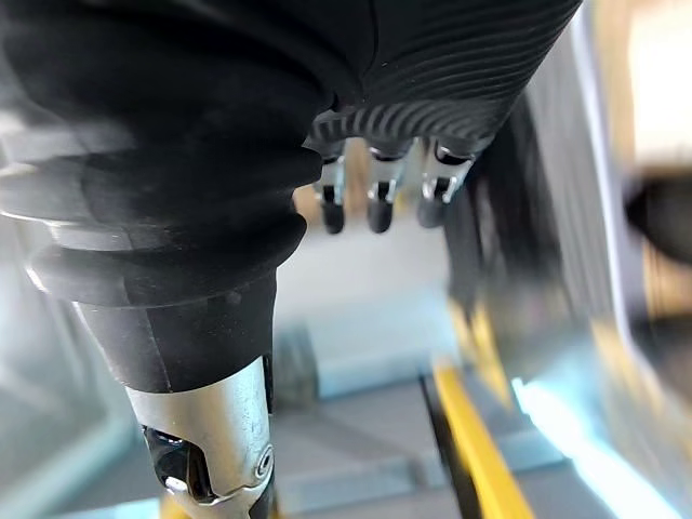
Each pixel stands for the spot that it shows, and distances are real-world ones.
- how far is it the spot at (156, 407) to the spot at (535, 35)
Tell me briefly.
- It comes to 11.3 cm.
- Tell me which of the spot at (270, 93) and the spot at (264, 471) is more distant from the lens. Tell me briefly.
- Looks like the spot at (264, 471).
- Give me the depth of the spot at (535, 35). Tell me briefly.
- 6.1 cm.
- How far off is the spot at (261, 288) from whoever took this picture? Tell me briefly.
- About 7.4 cm from the camera.
